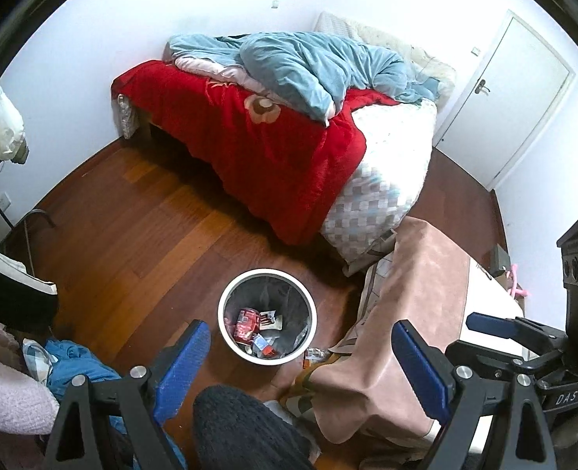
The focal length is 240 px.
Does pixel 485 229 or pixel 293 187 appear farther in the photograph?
pixel 485 229

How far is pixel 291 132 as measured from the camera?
2.303 feet

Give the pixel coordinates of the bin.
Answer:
(234, 344)

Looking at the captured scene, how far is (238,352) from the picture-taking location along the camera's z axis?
491 millimetres

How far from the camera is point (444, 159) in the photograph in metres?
2.13

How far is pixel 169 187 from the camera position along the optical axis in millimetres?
1078

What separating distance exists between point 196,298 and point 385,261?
0.67 m

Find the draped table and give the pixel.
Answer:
(426,285)

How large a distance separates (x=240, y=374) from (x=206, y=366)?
4.52 inches

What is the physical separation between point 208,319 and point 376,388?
2.011ft

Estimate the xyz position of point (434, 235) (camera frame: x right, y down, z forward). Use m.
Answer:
(0.433, -0.005, 0.626)

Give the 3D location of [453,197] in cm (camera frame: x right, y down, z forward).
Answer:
(139.8, -35.1, 169.0)

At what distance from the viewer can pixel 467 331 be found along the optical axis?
45.6 centimetres

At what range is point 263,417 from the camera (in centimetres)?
30.8

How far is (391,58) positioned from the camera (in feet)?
3.62

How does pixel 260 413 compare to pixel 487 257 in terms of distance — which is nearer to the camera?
pixel 260 413

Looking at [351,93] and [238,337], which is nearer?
[238,337]

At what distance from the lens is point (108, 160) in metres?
1.10

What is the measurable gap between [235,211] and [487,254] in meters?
1.82
